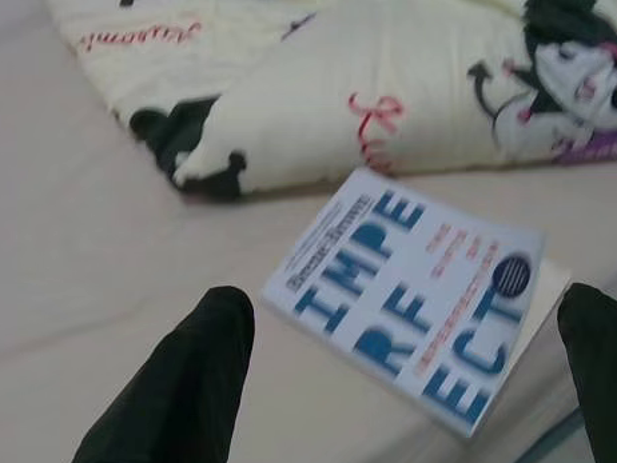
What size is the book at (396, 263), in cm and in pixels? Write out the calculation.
True span ≈ 19.8 cm
Opposite edges: (320, 213), (524, 349)
Span in the image = sqrt((524 - 320)^2 + (349 - 213)^2) = 245 px
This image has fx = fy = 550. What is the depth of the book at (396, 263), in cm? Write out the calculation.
Distance from the camera = focal length * true span / span in the image = 550 * 19.8 / 245 = 44.4 cm
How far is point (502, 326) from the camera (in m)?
0.38
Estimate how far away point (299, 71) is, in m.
0.48
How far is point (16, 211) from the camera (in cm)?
57.5
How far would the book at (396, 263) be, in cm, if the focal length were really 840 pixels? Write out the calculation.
Distance from the camera = focal length * true span / span in the image = 840 * 19.8 / 245 = 67.9 cm
